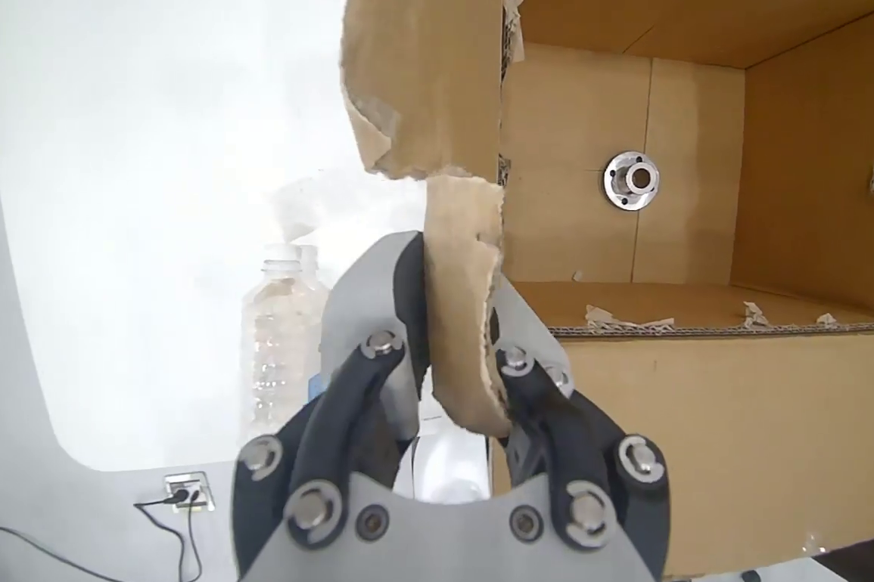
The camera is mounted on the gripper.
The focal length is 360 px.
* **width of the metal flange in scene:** 5.3 cm
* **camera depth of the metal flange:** 33.5 cm
